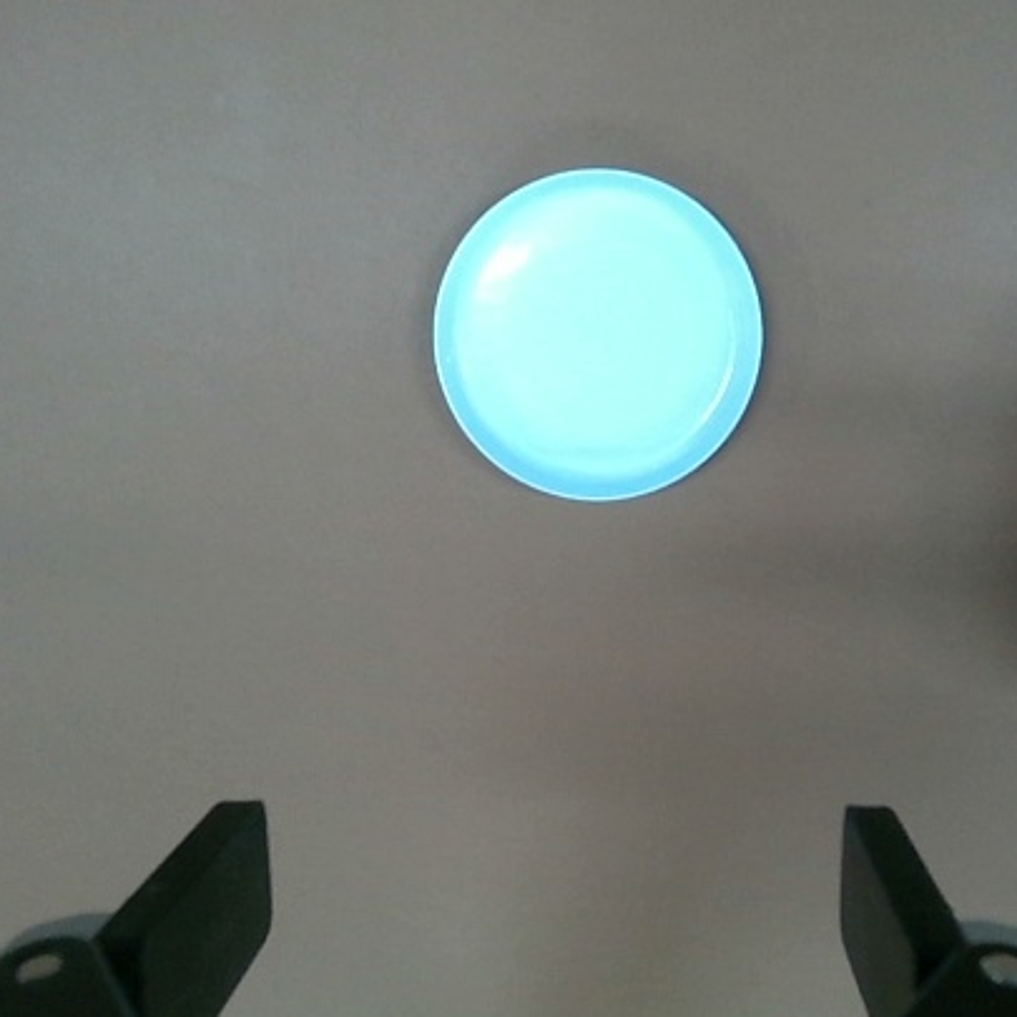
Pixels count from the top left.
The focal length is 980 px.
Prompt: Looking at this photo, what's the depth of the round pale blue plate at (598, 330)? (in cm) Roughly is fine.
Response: It's 56 centimeters away.

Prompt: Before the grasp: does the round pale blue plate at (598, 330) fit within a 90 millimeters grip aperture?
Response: no

